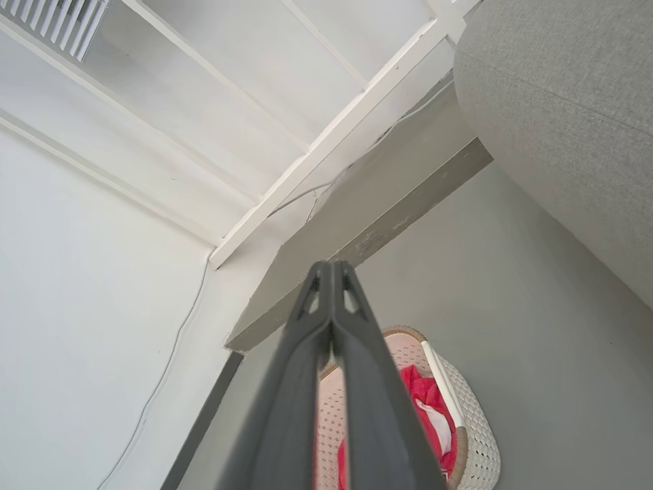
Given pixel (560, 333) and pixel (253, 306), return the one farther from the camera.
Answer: pixel (253, 306)
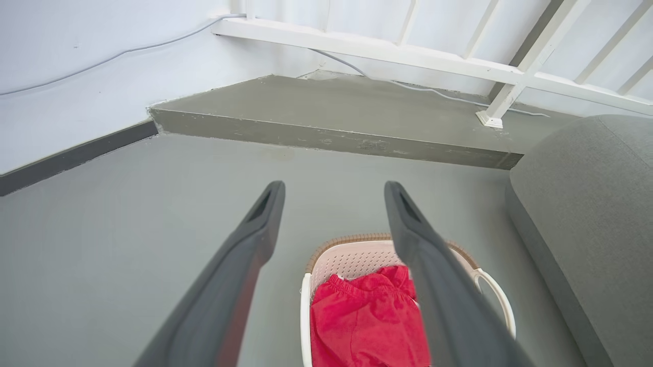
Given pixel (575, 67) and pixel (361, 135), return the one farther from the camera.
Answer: pixel (575, 67)
